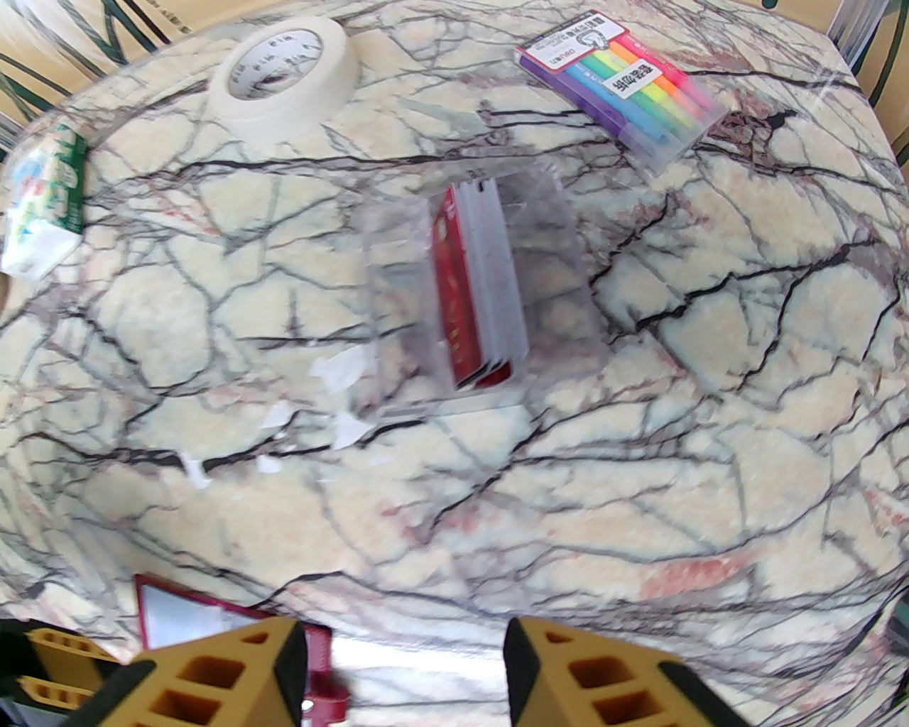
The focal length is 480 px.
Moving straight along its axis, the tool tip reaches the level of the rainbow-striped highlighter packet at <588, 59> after 0.272m.
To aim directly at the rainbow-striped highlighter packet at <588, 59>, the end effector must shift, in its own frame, up.
